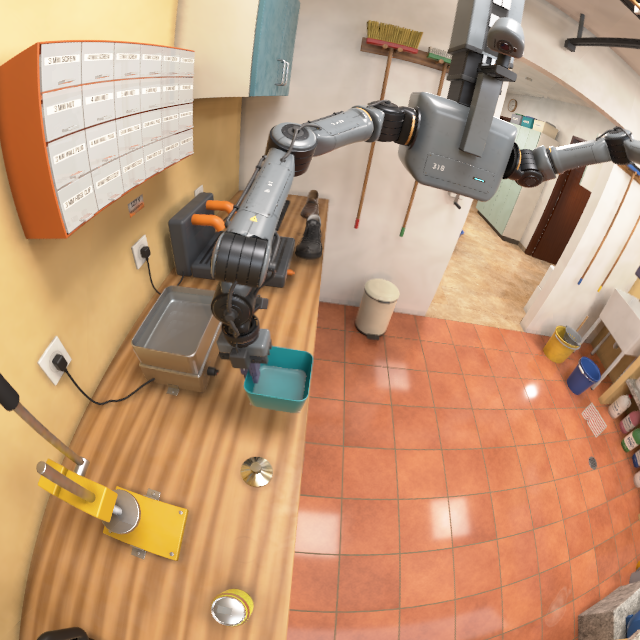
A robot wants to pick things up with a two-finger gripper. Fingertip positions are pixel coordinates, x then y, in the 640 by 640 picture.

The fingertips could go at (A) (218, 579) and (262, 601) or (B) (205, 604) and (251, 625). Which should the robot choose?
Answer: B

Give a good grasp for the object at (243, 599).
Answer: [[212, 591], [252, 623]]

